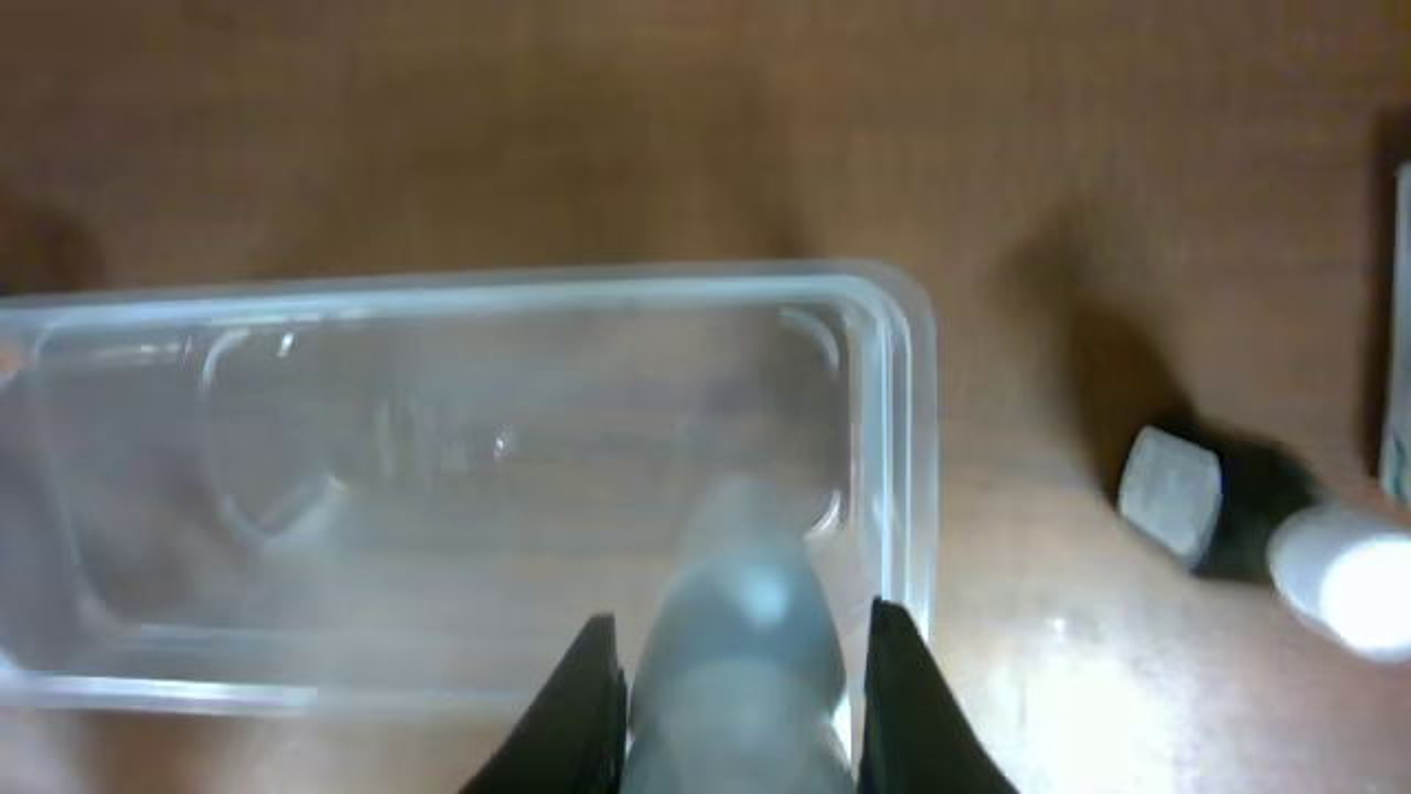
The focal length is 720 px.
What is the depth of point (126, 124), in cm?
31.2
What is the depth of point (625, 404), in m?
0.31
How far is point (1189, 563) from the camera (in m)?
0.23
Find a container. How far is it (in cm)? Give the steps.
Location: (349, 477)
Edge pixels: (458, 276), (475, 708)
Size in the image = √((475 − 458)² + (708 − 276)²) = 432 px
Actual size ≈ 20.2 cm
Depth = focal length × actual size / size in the image = 720 × 20.2 / 432 = 33.7 cm
